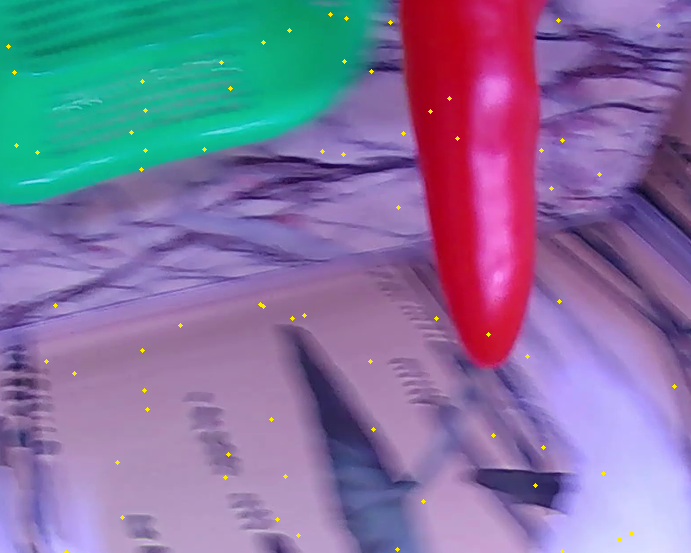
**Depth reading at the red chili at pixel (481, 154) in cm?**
The camera is separated from the red chili at pixel (481, 154) by 7.8 cm.

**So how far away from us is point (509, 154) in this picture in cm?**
From the viewpoint of this photo, point (509, 154) is 7.9 cm away.

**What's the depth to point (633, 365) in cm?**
The depth of point (633, 365) is 57.6 cm.

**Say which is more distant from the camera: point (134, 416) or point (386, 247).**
Of point (134, 416) and point (386, 247), the more distant from the viewpoint is point (386, 247).

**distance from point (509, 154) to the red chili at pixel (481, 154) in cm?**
The Euclidean distance from point (509, 154) to the red chili at pixel (481, 154) measures 0.4 cm.

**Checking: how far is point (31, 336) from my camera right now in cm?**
The z-distance from the camera to point (31, 336) is 48.2 cm.

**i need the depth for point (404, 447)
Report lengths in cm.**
From the look of it, point (404, 447) is 47.7 cm from the camera.

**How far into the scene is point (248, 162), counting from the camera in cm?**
The depth of point (248, 162) is 46.8 cm.

